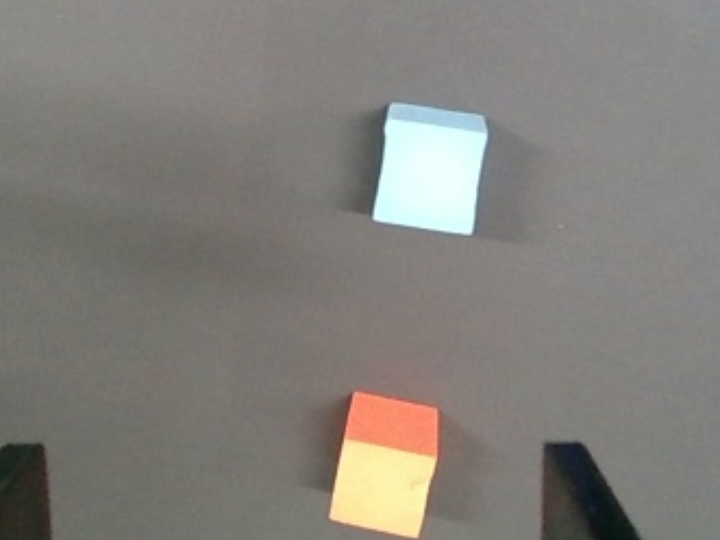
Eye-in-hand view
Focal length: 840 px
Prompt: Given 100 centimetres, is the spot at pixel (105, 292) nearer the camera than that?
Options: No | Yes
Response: Yes

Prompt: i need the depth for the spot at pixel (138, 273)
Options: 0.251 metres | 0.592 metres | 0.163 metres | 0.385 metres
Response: 0.592 metres

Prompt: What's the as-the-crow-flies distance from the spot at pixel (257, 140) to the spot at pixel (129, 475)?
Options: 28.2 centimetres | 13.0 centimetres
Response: 28.2 centimetres

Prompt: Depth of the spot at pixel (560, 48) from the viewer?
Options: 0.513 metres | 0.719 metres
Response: 0.513 metres

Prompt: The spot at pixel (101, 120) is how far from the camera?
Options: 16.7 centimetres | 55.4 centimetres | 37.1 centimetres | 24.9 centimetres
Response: 55.4 centimetres

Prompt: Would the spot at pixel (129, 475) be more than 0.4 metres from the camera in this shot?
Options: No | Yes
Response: Yes

